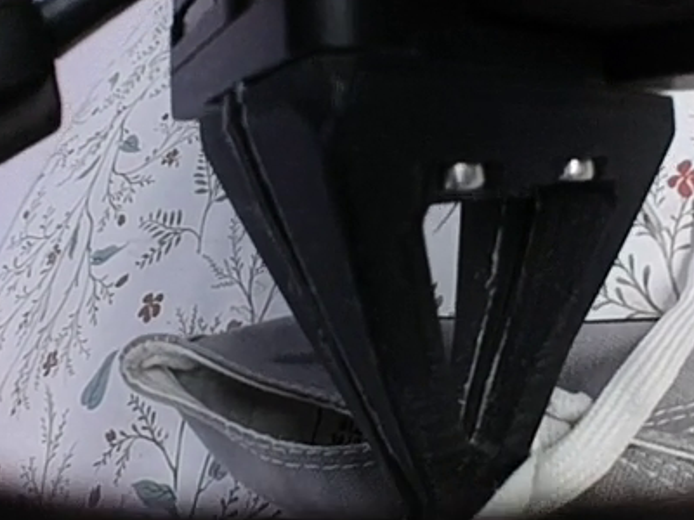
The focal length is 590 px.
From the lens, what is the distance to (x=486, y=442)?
95 mm

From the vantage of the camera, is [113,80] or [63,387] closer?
[63,387]

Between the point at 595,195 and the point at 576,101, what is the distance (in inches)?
0.76

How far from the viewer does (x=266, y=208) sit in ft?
0.28

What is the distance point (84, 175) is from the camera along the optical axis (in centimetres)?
39.7

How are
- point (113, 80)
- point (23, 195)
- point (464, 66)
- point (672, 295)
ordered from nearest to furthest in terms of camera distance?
point (464, 66), point (672, 295), point (23, 195), point (113, 80)

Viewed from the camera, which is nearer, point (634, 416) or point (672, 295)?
point (634, 416)

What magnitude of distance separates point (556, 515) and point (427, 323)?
53 mm

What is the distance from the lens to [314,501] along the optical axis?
0.13 m

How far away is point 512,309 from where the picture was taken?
9.3 cm

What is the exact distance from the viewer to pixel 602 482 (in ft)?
0.33

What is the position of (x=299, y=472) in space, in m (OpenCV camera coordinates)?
(-0.011, 0.047, 0.125)

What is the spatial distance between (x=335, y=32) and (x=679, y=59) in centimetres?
4.5

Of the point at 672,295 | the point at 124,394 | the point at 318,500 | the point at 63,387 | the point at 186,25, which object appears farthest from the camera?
the point at 63,387

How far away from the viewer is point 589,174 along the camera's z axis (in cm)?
7.8

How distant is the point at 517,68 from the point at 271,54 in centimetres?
2.9

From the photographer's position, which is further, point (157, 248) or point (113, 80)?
point (113, 80)

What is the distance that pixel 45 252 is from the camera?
368 millimetres

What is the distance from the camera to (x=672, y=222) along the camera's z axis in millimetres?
167

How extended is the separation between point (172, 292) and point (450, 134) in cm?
23.1

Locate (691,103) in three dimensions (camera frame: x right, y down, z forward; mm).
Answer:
(125, -57, 185)

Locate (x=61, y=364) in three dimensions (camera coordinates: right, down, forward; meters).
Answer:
(-0.154, 0.056, 0.292)

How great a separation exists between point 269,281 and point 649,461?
17.0cm
